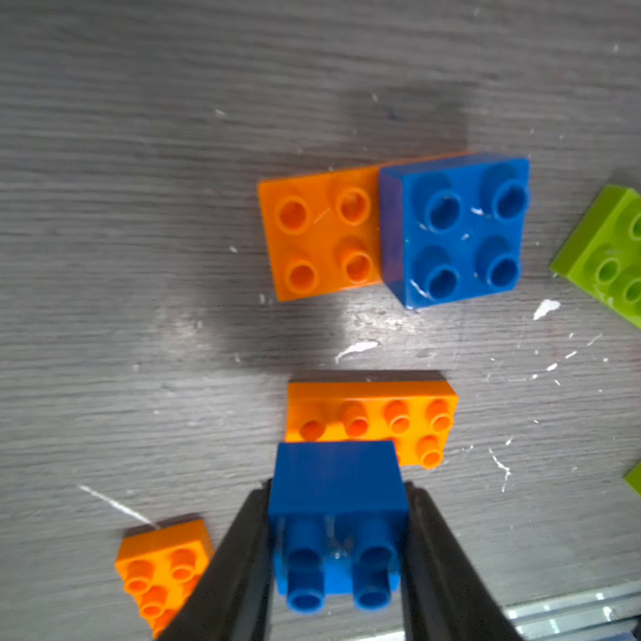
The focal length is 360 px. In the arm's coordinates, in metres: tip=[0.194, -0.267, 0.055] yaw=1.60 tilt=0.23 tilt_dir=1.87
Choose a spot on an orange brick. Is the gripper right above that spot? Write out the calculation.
Orange brick: at (369, 415)
Going straight down, the gripper lands at: (329, 512)
Error right in the picture ≈ 0.021 m
Error up in the picture ≈ 0.003 m
Picture right, in the arm's axes = (cos(yaw), sin(yaw)) = (cos(1.60), sin(1.60)) = (-0.029, 1.000)
Picture up, in the arm's axes = (-sin(yaw), cos(yaw)) = (-1.000, -0.029)
Move = error right × picture right + error up × picture up = 0.021 × (-0.029, 1.000) + 0.003 × (-1.000, -0.029) = (-0.004, 0.021) m
Target = tip + move = (0.194, -0.267) + (-0.004, 0.021) = (0.190, -0.246) m
Distance to move = √((-0.004)² + 0.021²) = 0.021 m
Lined up (within 0.02 m)? 0.021 ≥ 0.02, so no
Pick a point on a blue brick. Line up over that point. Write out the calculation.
Blue brick: at (336, 471)
Going straight down, the gripper lands at: (329, 512)
Error right in the picture ≈ 0.000 m
Error up in the picture ≈ 0.022 m
Picture right, in the arm's axes = (cos(yaw), sin(yaw)) = (cos(1.60), sin(1.60)) = (-0.029, 1.000)
Picture up, in the arm's axes = (-sin(yaw), cos(yaw)) = (-1.000, -0.029)
Move = error right × picture right + error up × picture up = 0.000 × (-0.029, 1.000) + 0.022 × (-1.000, -0.029) = (-0.022, -0.001) m
Target = tip + move = (0.194, -0.267) + (-0.022, -0.001) = (0.172, -0.268) m
Distance to move = √((-0.022)² + (-0.001)²) = 0.022 m
Lined up to begin with (within 0.02 m)? 0.022 ≥ 0.02, so no
